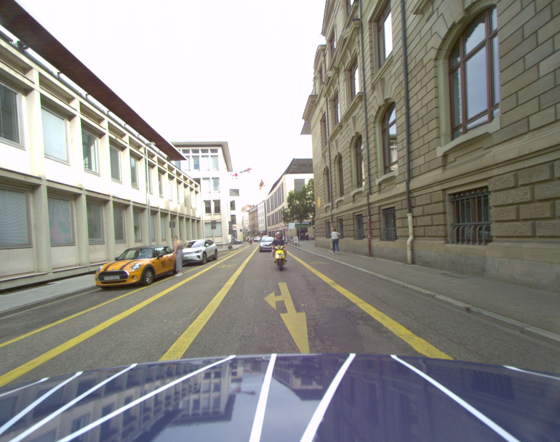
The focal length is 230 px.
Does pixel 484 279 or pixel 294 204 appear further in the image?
pixel 294 204

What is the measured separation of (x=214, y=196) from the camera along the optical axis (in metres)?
33.8

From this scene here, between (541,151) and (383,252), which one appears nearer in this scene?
(541,151)

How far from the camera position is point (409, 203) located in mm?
9344

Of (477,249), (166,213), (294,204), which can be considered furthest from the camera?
(294,204)

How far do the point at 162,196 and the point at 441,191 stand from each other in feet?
65.7

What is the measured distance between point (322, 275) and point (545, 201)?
6.43m

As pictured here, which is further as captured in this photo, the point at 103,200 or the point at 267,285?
the point at 103,200

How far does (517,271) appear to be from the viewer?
5423mm

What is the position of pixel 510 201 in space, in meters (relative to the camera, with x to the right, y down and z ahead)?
(5.43, -0.45, 5.67)

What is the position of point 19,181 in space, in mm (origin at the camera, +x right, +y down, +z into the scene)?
(-9319, -1390, 8189)

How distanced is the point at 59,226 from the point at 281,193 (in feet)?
204

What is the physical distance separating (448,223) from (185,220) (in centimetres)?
2288

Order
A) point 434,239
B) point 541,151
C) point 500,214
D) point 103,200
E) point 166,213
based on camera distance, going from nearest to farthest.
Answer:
point 541,151
point 500,214
point 434,239
point 103,200
point 166,213

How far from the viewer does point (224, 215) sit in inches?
1322

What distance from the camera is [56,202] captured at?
998cm

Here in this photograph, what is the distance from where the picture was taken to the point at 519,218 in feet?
18.1

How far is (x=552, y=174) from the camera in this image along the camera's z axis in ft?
16.1

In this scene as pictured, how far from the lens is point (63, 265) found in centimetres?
991

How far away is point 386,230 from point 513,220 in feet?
20.1

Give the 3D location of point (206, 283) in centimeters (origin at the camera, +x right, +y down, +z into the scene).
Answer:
(-281, 238, 862)

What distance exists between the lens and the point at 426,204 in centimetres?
854

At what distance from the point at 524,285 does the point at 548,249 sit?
3.01 feet
